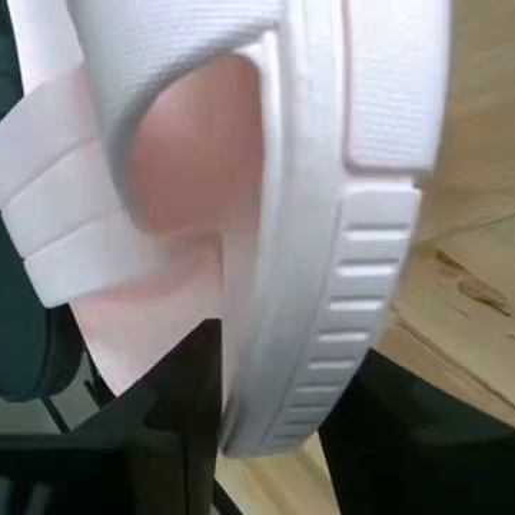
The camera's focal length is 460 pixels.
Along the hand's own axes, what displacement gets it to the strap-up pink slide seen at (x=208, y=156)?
15 mm left, 38 mm up and 27 mm forward.

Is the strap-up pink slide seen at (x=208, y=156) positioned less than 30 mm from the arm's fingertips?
No.

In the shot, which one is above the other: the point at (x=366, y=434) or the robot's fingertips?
The robot's fingertips.

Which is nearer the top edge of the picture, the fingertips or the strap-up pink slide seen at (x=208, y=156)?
The strap-up pink slide seen at (x=208, y=156).

